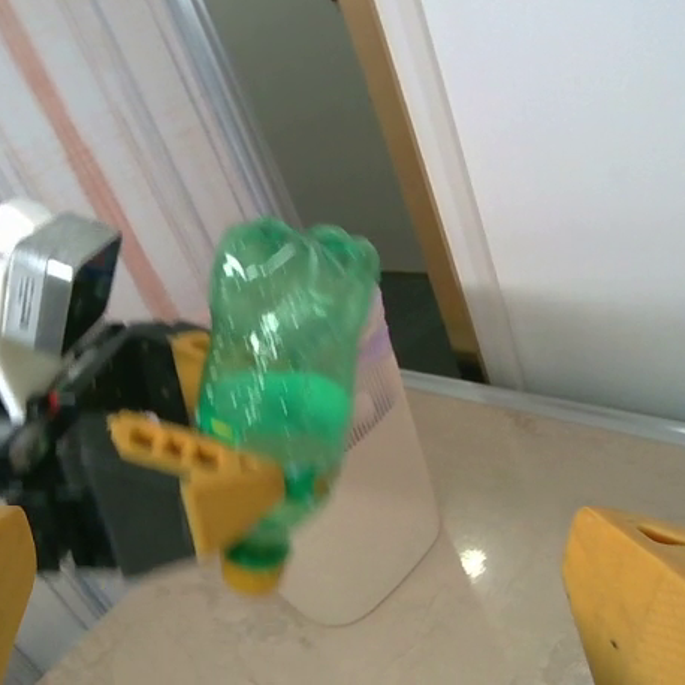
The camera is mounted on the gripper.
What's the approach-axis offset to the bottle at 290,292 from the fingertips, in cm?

11.7 centimetres

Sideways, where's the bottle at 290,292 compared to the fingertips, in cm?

0.3 centimetres left

